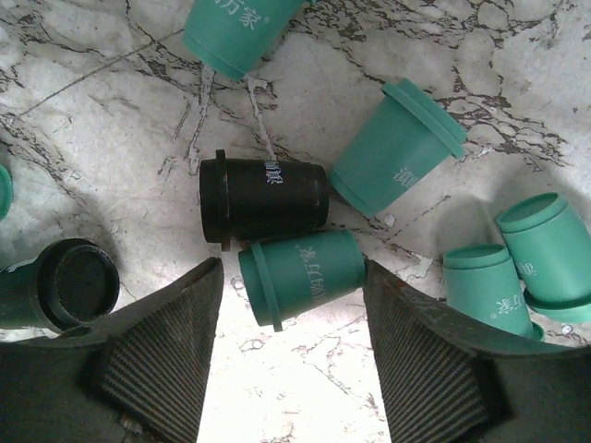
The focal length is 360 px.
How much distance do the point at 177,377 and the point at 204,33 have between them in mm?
101

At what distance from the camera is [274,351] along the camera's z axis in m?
0.167

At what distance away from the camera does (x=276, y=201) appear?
0.121m

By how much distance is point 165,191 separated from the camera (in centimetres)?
14.8

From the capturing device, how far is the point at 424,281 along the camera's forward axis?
0.524ft

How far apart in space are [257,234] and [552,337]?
14.9cm

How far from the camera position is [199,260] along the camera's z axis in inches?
6.14

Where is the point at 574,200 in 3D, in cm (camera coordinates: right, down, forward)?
(11.9, -0.9, 15.2)

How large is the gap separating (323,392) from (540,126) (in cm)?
15.0

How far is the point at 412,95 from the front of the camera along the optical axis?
113 millimetres

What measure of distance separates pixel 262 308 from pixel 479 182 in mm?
102

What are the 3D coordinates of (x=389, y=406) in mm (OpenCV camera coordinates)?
(27, 54, 105)

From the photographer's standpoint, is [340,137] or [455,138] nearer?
[455,138]

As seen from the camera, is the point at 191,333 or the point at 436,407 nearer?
the point at 436,407

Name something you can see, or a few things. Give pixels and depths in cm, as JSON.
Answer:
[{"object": "teal capsule", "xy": [303, 268], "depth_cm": 12.7}, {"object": "black capsule", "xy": [263, 198], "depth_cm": 11.9}]

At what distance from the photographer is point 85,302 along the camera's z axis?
0.436 feet

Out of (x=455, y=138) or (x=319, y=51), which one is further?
(x=319, y=51)

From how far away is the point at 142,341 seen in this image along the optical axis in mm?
75
